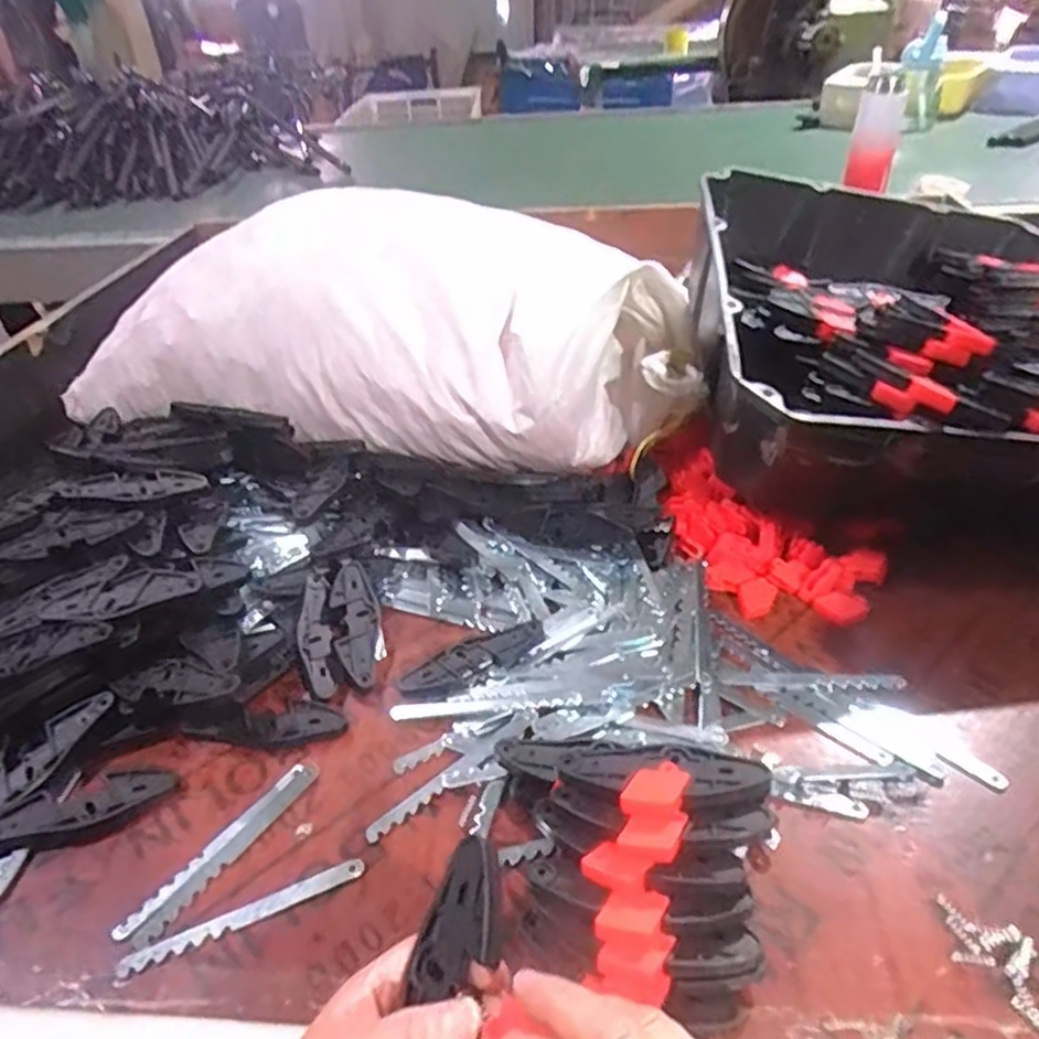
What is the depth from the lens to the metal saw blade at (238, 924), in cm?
47.0
